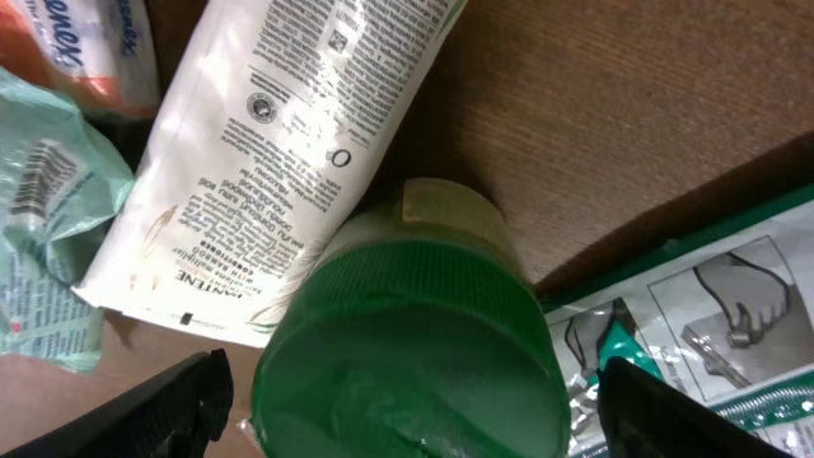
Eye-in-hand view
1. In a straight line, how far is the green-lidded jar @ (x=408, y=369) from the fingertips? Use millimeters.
approx. 21 mm
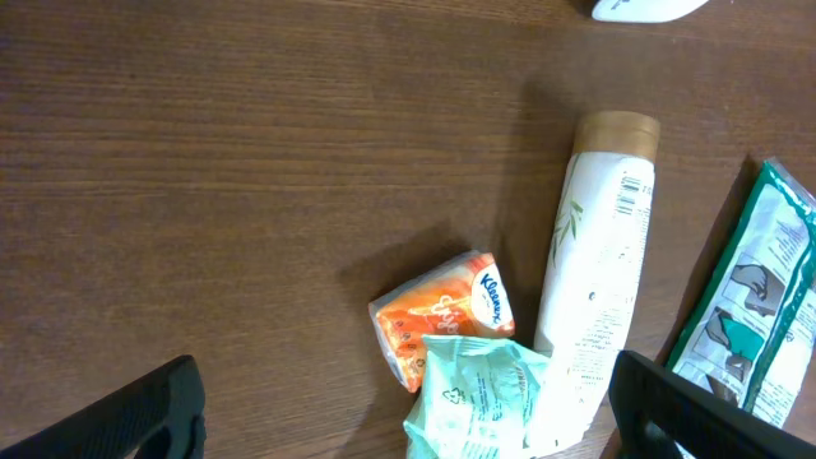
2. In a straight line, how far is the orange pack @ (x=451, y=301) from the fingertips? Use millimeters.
approx. 133 mm
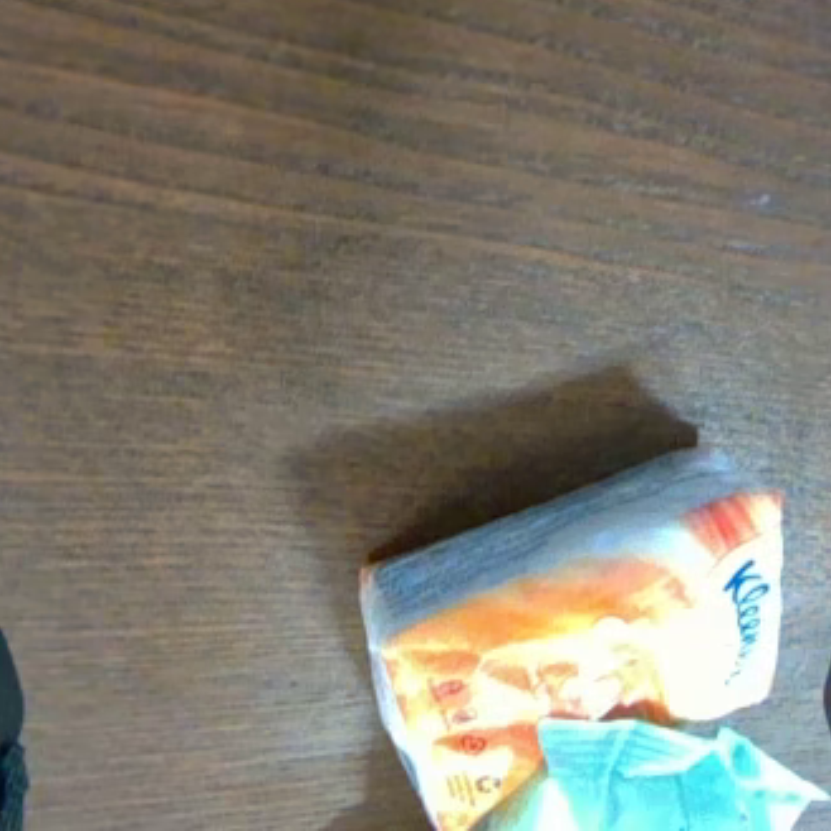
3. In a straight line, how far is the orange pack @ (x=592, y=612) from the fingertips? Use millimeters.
approx. 51 mm
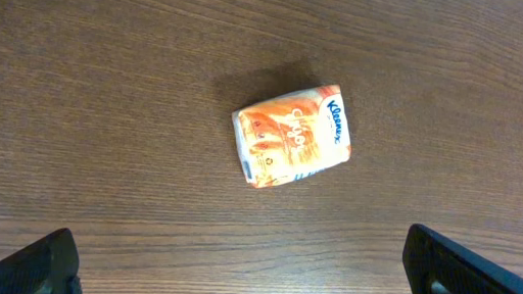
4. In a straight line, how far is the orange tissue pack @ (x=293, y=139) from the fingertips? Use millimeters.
approx. 128 mm
